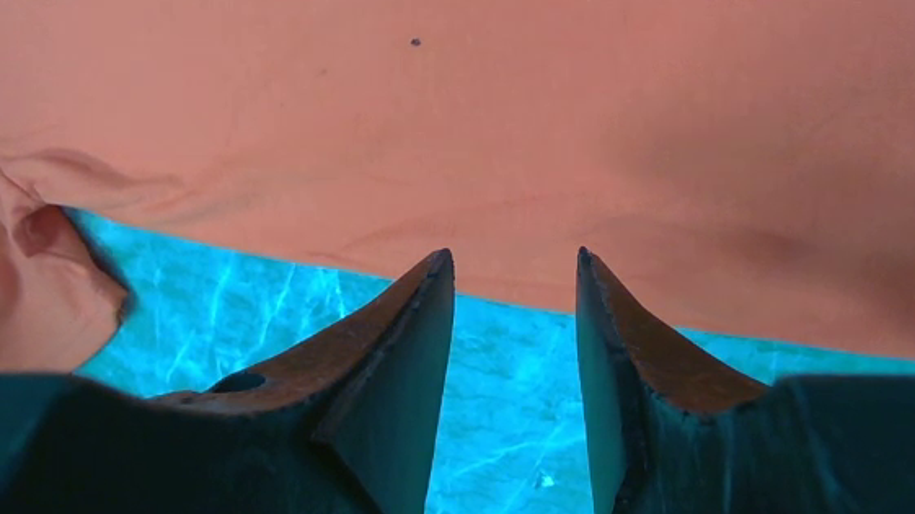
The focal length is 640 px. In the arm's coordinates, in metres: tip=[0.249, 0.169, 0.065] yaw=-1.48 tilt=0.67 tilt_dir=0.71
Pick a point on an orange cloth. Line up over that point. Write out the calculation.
Orange cloth: pixel (726, 56)
Going straight down, the gripper lands at: (595, 192)
Offset right in the picture ≈ 0.036 m
Offset up in the picture ≈ 0.043 m
Picture right, in the arm's axes = (cos(yaw), sin(yaw)) = (cos(-1.48), sin(-1.48)) = (0.091, -0.996)
Picture up, in the arm's axes = (-sin(yaw), cos(yaw)) = (0.996, 0.091)
Move = offset right · picture right + offset up · picture up = 0.036 · (0.091, -0.996) + 0.043 · (0.996, 0.091) = (0.046, -0.032) m
Target = tip + move = (0.249, 0.169) + (0.046, -0.032) = (0.295, 0.137) m
Distance to move = √(0.046² + (-0.032)²) = 0.056 m
Already lined up (within 0.02 m)? 0.056 ≥ 0.02, so no
